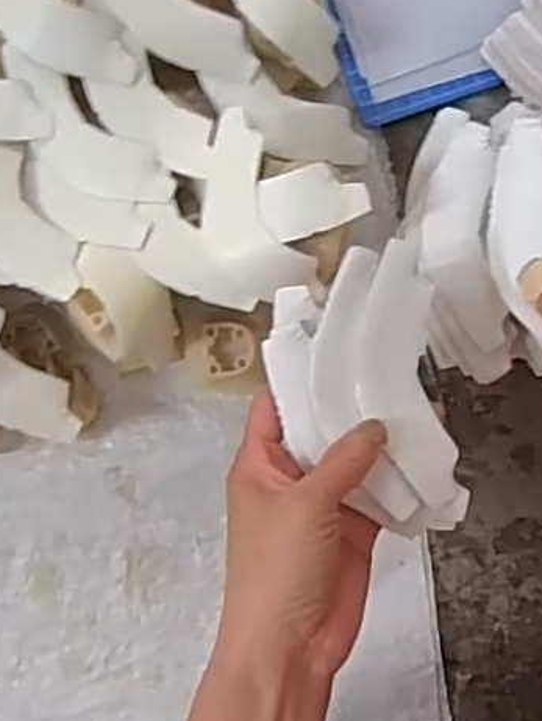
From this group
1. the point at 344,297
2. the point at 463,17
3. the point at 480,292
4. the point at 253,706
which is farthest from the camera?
the point at 463,17

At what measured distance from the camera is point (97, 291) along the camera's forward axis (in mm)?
437

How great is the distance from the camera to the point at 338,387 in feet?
1.26

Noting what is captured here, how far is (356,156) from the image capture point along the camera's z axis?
491 mm

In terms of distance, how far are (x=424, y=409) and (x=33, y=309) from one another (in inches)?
9.77

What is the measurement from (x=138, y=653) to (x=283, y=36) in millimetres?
360

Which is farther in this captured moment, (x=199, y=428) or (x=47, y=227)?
(x=199, y=428)

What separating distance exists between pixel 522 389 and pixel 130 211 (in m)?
0.25

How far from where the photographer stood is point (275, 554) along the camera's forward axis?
1.156 ft

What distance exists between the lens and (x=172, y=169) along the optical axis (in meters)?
0.45

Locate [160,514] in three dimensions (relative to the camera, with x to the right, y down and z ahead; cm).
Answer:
(-6.4, 8.9, 53.2)

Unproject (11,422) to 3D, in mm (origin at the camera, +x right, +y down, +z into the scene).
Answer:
(-133, 31, 468)

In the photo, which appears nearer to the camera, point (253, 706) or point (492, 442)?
point (253, 706)

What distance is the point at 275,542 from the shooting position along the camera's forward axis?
0.35 metres

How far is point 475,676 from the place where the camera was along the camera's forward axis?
1.706 feet

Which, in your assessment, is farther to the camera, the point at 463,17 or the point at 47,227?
the point at 463,17

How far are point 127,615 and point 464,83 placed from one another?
37.0 cm

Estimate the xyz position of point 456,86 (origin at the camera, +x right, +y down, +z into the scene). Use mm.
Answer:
(109, -161, 504)

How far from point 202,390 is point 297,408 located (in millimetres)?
146

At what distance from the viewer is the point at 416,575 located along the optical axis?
0.52 m

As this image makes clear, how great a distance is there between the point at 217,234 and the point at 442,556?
0.24 meters

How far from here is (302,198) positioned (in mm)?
420

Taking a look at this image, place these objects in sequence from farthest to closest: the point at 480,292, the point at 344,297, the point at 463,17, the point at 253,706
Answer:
1. the point at 463,17
2. the point at 480,292
3. the point at 344,297
4. the point at 253,706
